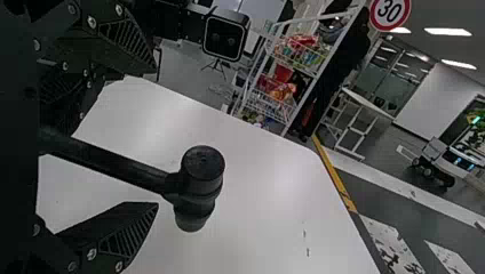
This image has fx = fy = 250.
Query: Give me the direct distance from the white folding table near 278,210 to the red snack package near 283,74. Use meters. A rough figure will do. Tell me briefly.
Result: Looks like 1.36 m.
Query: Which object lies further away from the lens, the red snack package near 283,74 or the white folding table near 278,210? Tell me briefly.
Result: It's the red snack package.
